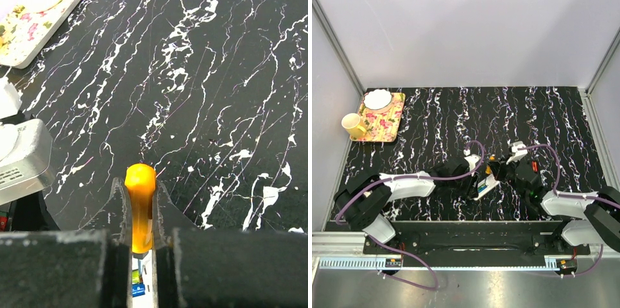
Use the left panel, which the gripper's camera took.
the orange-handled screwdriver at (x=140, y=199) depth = 122mm
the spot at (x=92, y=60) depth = 425mm
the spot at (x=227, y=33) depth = 346mm
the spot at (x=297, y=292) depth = 32mm
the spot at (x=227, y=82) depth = 306mm
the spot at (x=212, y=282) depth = 32mm
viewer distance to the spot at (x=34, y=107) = 419mm
